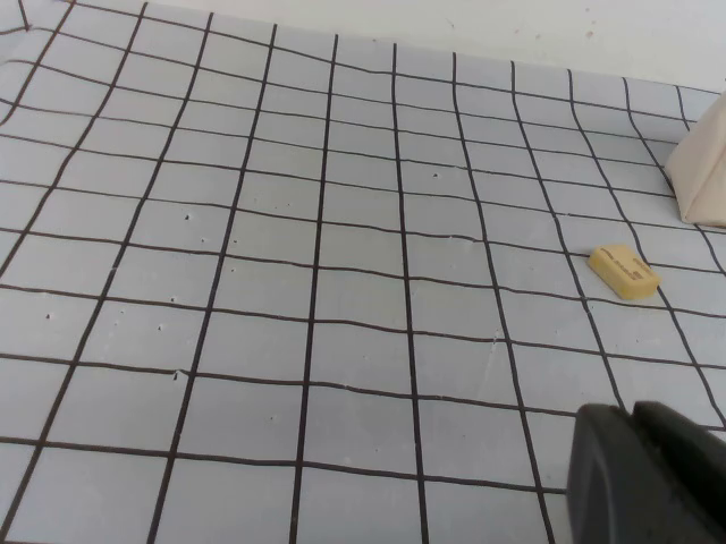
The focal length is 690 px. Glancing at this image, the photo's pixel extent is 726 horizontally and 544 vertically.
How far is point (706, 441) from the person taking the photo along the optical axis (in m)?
0.10

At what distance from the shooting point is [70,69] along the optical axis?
47.8 cm

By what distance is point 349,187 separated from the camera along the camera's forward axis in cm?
44.0

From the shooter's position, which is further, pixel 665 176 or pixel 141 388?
pixel 665 176

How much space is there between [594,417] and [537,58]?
1.829ft

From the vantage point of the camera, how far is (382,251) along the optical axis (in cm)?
40.1

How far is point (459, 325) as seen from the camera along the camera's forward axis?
0.37 metres

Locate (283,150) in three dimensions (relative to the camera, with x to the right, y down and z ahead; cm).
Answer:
(-5.1, -9.2, 45.9)

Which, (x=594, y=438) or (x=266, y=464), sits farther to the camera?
(x=266, y=464)

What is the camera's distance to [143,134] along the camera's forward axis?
17.40 inches

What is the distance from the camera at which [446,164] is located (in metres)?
0.48

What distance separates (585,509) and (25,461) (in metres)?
0.24

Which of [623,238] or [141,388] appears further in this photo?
[623,238]

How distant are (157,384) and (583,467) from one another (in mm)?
235

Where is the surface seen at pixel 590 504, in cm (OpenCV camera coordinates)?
(3.4, 3.2, 10.2)

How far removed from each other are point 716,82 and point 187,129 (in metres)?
0.47

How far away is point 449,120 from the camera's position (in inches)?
20.75

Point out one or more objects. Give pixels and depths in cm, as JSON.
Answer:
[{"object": "case", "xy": [706, 180], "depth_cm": 45.5}, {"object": "eraser", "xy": [624, 271], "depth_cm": 41.2}]
